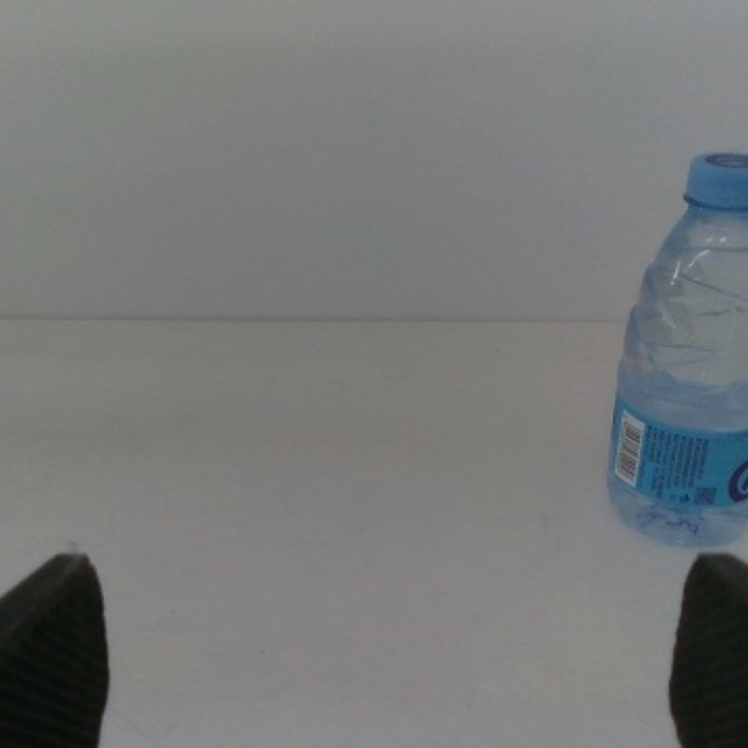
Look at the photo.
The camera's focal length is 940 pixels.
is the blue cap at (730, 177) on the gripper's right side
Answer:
Yep.
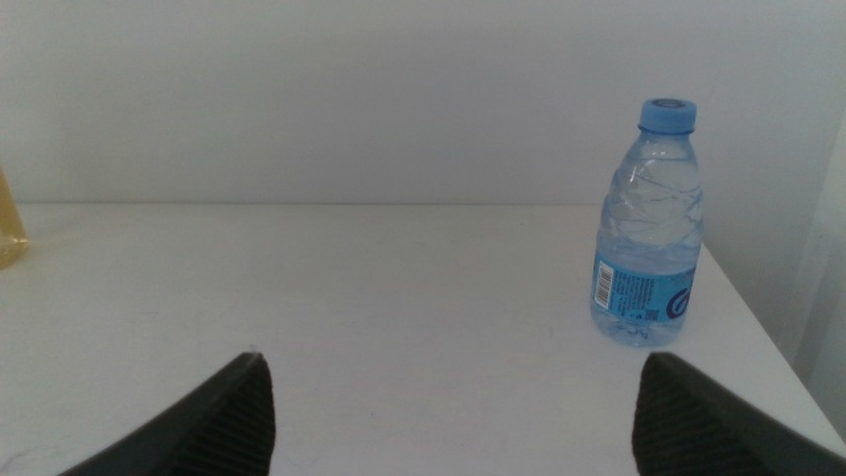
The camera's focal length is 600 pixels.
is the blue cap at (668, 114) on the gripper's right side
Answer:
Yep.
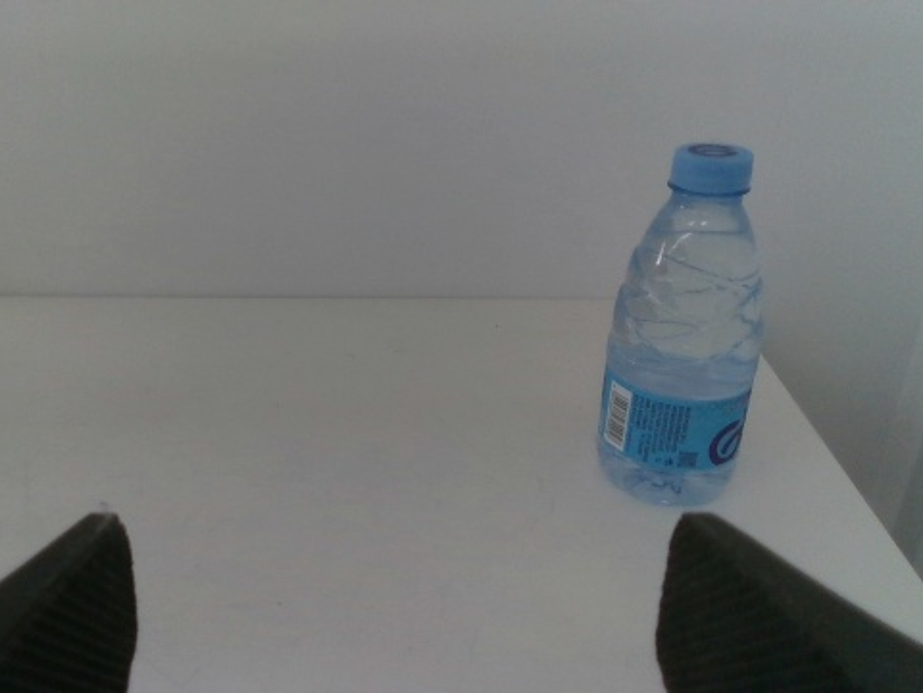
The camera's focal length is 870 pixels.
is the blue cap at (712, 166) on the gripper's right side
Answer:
Yep.
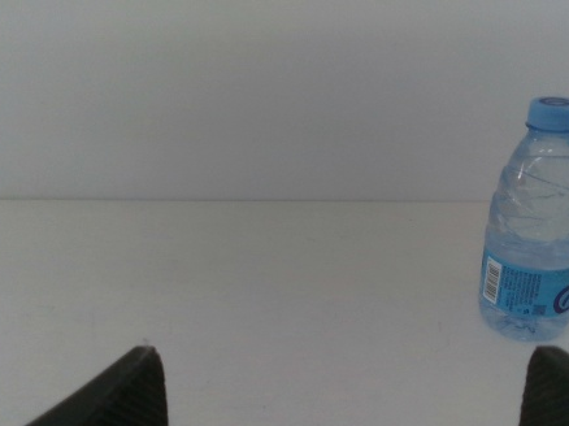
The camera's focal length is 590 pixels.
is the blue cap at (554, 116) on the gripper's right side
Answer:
Yep.
